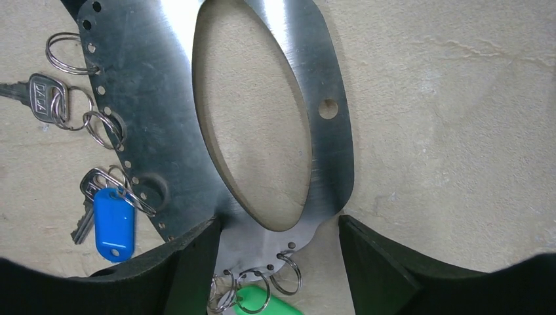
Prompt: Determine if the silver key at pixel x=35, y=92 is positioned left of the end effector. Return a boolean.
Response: true

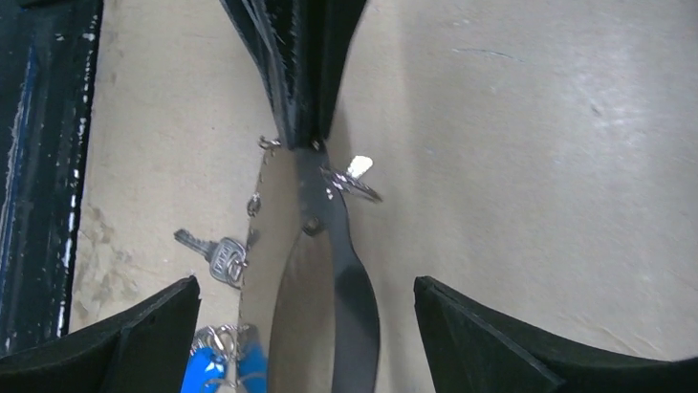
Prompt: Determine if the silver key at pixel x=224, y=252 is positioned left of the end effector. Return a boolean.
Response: true

